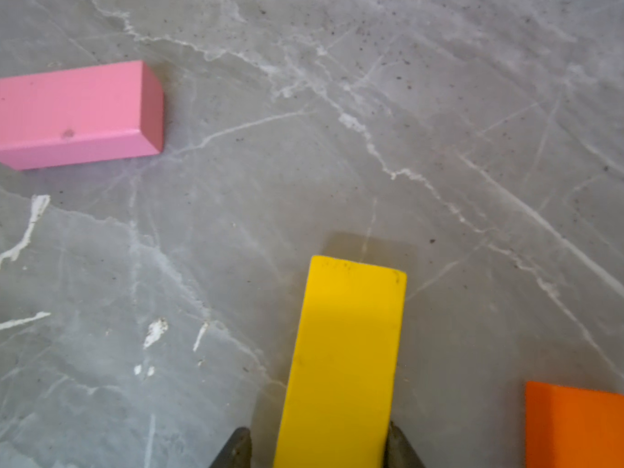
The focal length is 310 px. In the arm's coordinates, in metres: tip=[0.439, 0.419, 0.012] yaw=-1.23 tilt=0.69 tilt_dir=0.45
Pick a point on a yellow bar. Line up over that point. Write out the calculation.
Yellow bar: pixel (345, 349)
Where the gripper would land: (311, 445)
Offset right in the image ≈ 0.011 m
Offset up in the image ≈ 0.027 m
Image right, in the arm's axes = (cos(yaw), sin(yaw)) = (cos(-1.23), sin(-1.23)) = (0.334, -0.942)
Image up, in the arm's axes = (-sin(yaw), cos(yaw)) = (0.942, 0.334)
Move = offset right * image right + offset up * image up = 0.011 * (0.334, -0.942) + 0.027 * (0.942, 0.334) = (0.029, -0.001) m
Target = tip + move = (0.439, 0.419) + (0.029, -0.001) = (0.468, 0.418) m
Distance to move = sqrt(0.029^2 + (-0.001)^2) = 0.029 m
Lined up before moving (within 0.02 m)? 0.029 >= 0.02, so no
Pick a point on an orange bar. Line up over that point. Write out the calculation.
Orange bar: pixel (597, 463)
Where the gripper would land: (311, 445)
Offset right in the image ≈ 0.074 m
Offset up in the image ≈ 0.002 m
Image right, in the arm's axes = (cos(yaw), sin(yaw)) = (cos(-1.23), sin(-1.23)) = (0.334, -0.942)
Image up, in the arm's axes = (-sin(yaw), cos(yaw)) = (0.942, 0.334)
Move = offset right * image right + offset up * image up = 0.074 * (0.334, -0.942) + 0.002 * (0.942, 0.334) = (0.027, -0.069) m
Target = tip + move = (0.439, 0.419) + (0.027, -0.069) = (0.466, 0.350) m
Distance to move = sqrt(0.027^2 + (-0.069)^2) = 0.074 m
Lined up before moving (within 0.02 m)? 0.074 >= 0.02, so no
